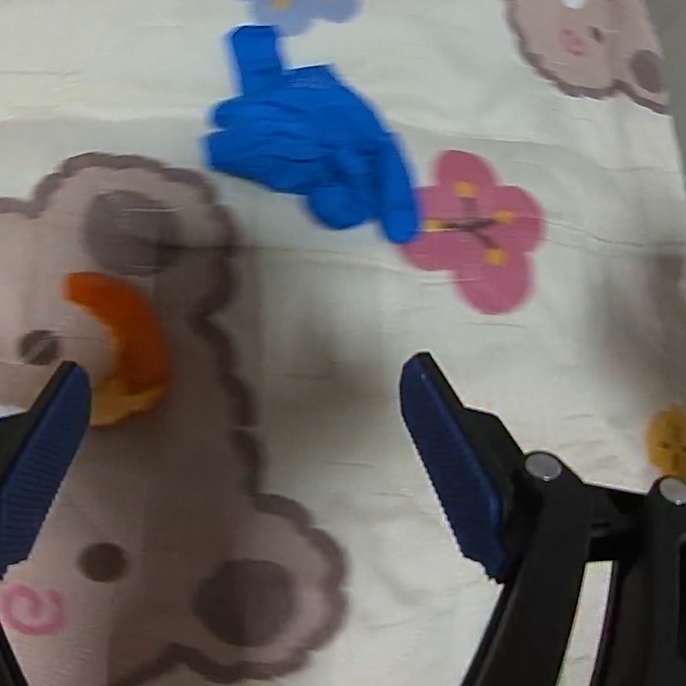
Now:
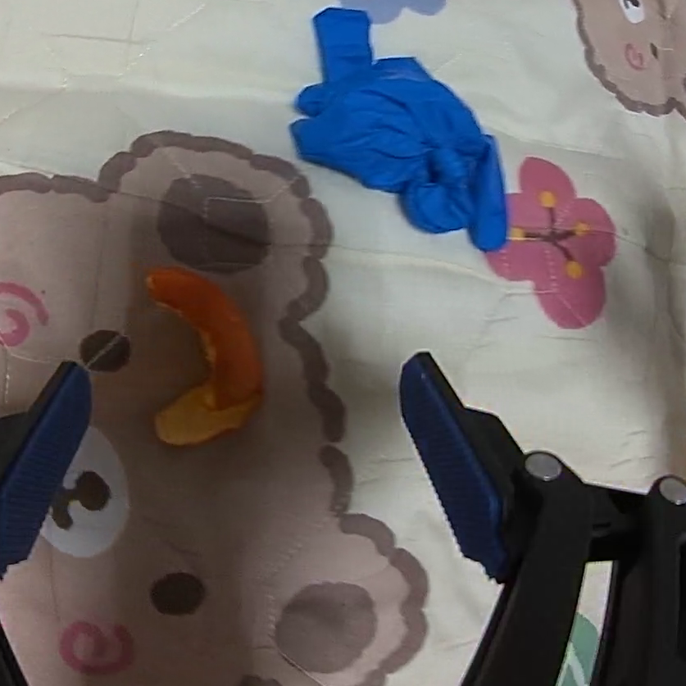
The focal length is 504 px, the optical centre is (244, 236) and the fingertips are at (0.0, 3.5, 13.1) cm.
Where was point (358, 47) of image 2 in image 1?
[267, 61]
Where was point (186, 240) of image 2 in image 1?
[105, 248]
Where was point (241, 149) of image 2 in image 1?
[155, 164]
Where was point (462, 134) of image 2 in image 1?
[363, 134]
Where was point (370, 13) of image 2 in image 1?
[280, 27]
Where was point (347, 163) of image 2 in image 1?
[252, 170]
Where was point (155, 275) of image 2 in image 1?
[77, 280]
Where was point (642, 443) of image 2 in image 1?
[588, 427]
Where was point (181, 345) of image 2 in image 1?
[100, 340]
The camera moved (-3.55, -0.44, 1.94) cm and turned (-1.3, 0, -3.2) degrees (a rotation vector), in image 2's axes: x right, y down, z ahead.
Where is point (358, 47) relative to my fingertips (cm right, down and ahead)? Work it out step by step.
In image 1: (267, 61)
Lens distortion: too large to triangulate
Estimated depth ≈ 21.9 cm
Right of the camera ≈ 5.3 cm
Down from the camera ≈ -8.8 cm
Offset = (right, down, depth) - fingertips = (5.3, -8.8, 21.9) - (0.0, 3.5, 13.1) = (5.3, -12.3, 8.8) cm
Between the fingers? no
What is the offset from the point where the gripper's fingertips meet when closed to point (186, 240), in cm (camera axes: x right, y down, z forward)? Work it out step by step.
In image 1: (105, 248)
Lens distortion: small
With the camera's turn undone = (105, 248) rotated by (1.3, 0, 3.2) degrees = (105, 229)
Parallax in x = 105 - 186 = -81 px
Pixels from centre = 105 - 244 = -139 px
Depth = (focal length * move right - pixels from centre * move ahead) / parallax = (504 * (-3.55) - (-139) * 1.94) / (-81) = (-1789.2 - (-269.66)) / (-81) = -1519.54 / (-81) = 18.8 cm
Right of the camera = (x - centre x) * depth / focal length = (186 - 244) * 18.8 / 504 = -2.2 cm
Down from the camera = (y - centre y) * depth / focal length = (240 - 236) * 18.8 / 504 = 0.1 cm
Offset = (right, down, depth) - fingertips = (-2.2, 0.1, 18.8) - (0.0, 3.5, 13.1) = (-2.2, -3.4, 5.7) cm
Between the fingers? no
